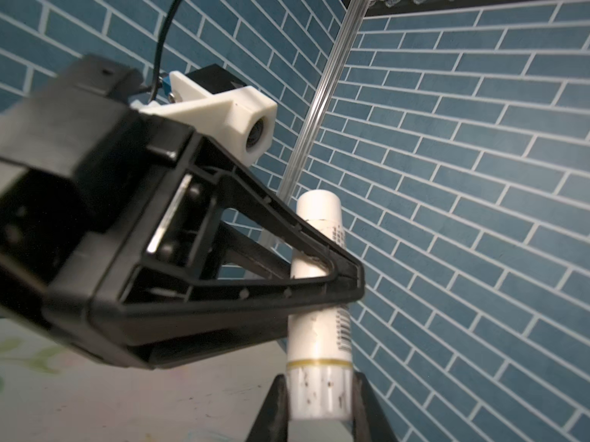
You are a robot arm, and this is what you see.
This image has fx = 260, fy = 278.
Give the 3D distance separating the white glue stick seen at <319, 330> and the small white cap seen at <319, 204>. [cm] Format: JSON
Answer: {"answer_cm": 5.6}
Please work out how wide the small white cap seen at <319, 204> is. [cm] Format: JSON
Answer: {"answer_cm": 2.2}
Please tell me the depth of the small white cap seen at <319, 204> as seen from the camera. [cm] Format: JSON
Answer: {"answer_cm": 12.3}
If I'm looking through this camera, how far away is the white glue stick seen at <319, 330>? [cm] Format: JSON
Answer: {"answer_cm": 9.2}
